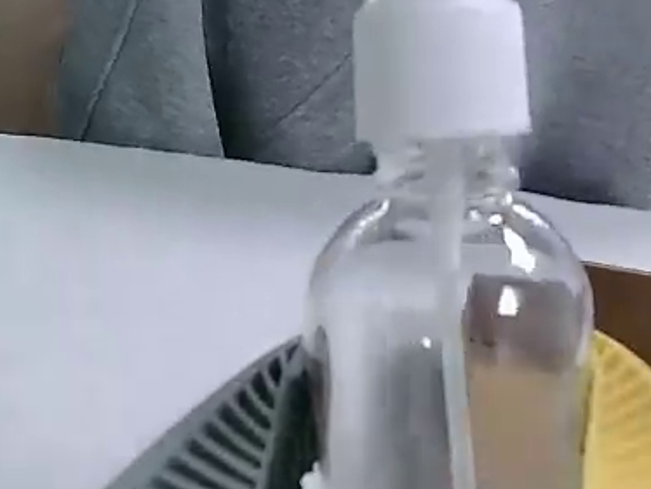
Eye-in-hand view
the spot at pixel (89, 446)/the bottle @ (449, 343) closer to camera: the bottle @ (449, 343)
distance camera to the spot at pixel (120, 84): 35.7 cm
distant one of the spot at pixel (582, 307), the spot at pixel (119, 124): the spot at pixel (119, 124)
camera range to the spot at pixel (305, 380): 11.1 cm
